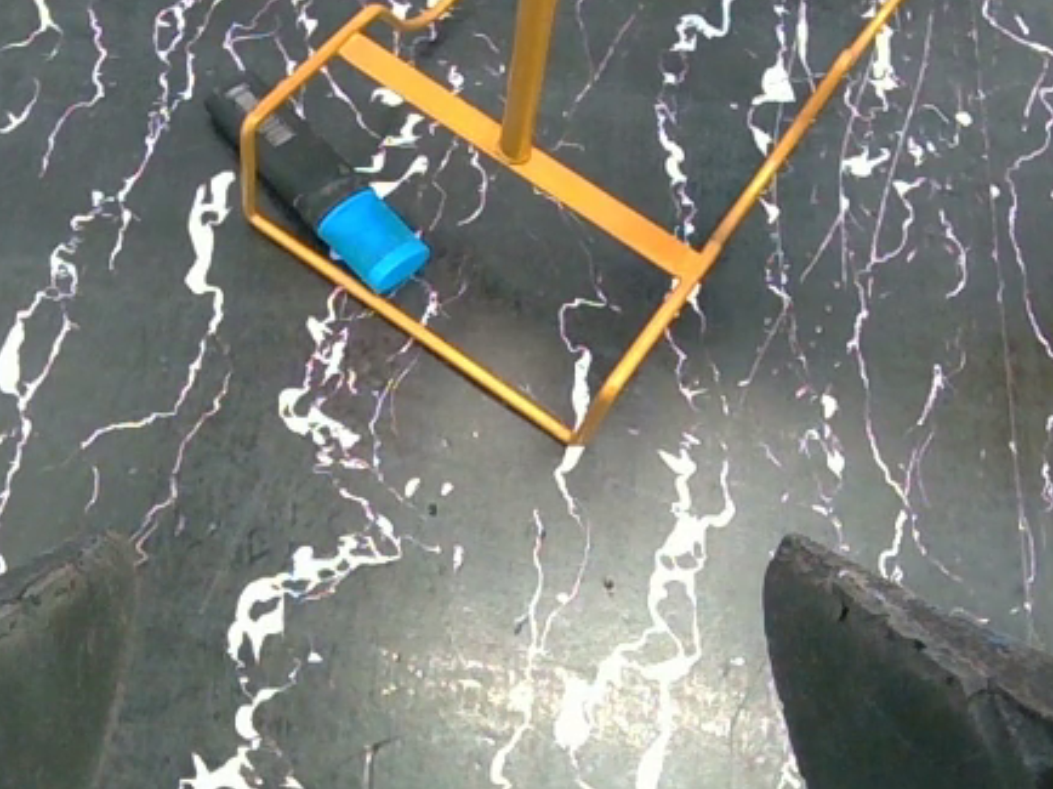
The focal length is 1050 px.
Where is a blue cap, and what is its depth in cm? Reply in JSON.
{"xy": [365, 231], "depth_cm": 37.3}
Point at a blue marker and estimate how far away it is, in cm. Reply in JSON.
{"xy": [306, 176], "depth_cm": 38.0}
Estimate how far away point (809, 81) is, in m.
0.44
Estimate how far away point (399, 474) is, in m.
0.36
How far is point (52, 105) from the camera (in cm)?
40.0
